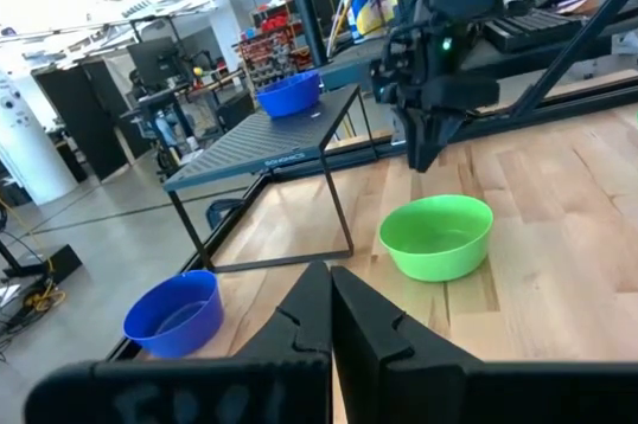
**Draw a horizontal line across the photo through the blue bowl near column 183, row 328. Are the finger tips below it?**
no

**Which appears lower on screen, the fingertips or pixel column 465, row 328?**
pixel column 465, row 328

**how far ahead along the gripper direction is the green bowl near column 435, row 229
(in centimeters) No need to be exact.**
33 cm

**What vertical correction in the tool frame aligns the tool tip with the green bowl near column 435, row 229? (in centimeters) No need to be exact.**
12 cm down

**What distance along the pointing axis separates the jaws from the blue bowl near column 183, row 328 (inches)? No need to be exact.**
10 in

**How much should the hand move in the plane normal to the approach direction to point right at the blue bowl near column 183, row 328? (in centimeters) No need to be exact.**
13 cm to the left, then 20 cm down

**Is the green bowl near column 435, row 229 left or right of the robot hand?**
right

